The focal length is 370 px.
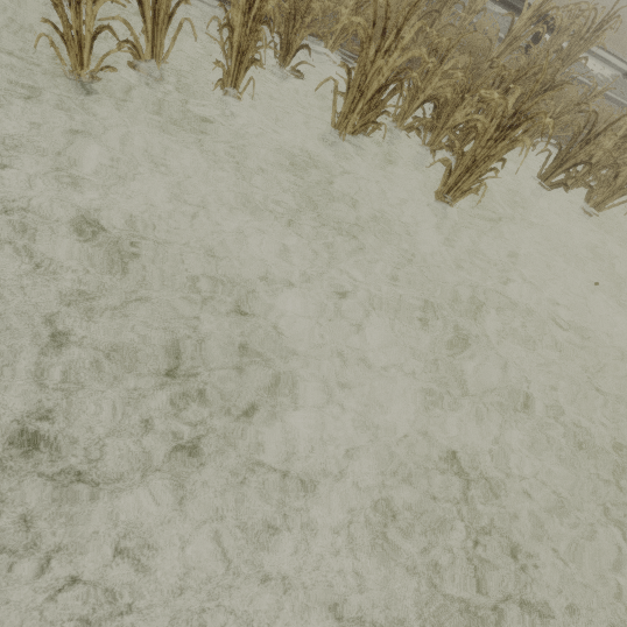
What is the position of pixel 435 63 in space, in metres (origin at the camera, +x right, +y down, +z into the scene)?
(1.54, -3.15, 4.71)

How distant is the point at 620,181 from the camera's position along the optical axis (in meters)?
6.48

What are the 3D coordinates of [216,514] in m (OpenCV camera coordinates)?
(-0.64, 1.33, 2.47)

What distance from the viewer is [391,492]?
3.01m

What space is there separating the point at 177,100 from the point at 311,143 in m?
1.73

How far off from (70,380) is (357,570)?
2.39m

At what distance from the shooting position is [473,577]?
291cm

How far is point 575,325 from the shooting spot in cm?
530

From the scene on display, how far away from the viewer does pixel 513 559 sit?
3111 mm

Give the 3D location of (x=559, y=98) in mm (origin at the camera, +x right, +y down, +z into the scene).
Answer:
(5390, -4696, 8159)

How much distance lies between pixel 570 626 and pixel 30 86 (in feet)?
22.5

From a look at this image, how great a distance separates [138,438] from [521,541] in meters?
3.29

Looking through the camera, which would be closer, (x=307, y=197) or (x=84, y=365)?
(x=84, y=365)

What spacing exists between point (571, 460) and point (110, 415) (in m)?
4.45

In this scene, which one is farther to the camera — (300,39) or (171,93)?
(300,39)

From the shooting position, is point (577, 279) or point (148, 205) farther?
point (577, 279)

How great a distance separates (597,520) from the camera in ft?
12.0

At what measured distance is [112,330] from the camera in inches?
111

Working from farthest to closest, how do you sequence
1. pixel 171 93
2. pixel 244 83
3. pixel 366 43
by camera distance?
pixel 244 83 → pixel 171 93 → pixel 366 43

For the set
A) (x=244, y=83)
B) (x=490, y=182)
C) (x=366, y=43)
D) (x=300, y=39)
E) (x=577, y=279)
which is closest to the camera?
(x=366, y=43)

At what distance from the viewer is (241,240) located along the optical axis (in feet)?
12.3

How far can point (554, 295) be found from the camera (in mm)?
5504

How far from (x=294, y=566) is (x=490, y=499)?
1911 millimetres
